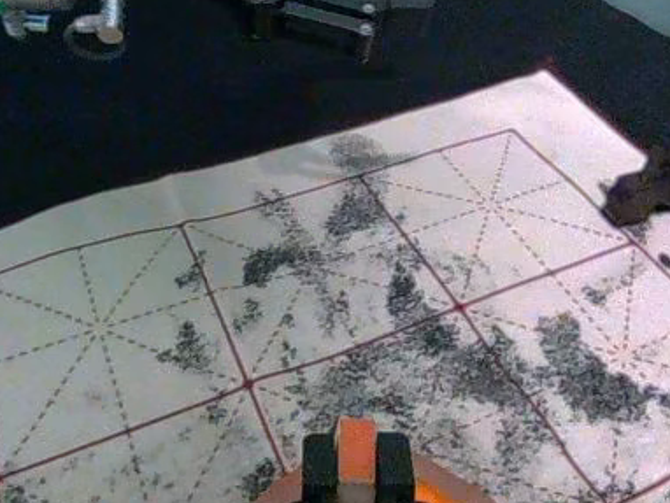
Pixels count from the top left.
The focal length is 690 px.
Looking at this photo, what's the depth of pixel [611, 226] in centimeters? Just the number.
Answer:
33.9
Need depth of the small block at [355, 493] from the camera. Give it in centimeters. Just the number.
Answer:
15.9
Is pixel [48, 312] nearer to the point the photo was taken from than pixel [413, 144]? Return a boolean.
Answer:
True
how far is the small block at [355, 493] from pixel [527, 456] in real life
Give it in centimeters. Just the number.
Answer:
12.0
Pixel [527, 456] is how far from the camera in centimeters? Just the number.
Answer:
25.6
Say how much deeper pixel [62, 216] sits than pixel [37, 342]. Give it in centimeters. Just the number.
Answer:
5.2
